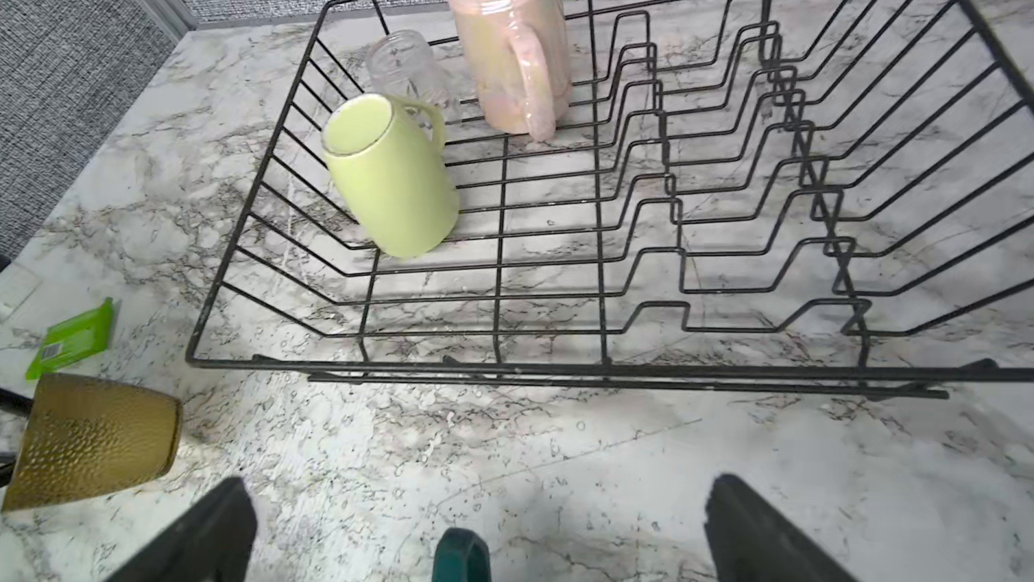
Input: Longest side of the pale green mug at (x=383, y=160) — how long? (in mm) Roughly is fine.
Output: 120 mm
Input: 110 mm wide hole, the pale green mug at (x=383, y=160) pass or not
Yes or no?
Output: yes
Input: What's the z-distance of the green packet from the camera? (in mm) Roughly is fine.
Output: 456 mm
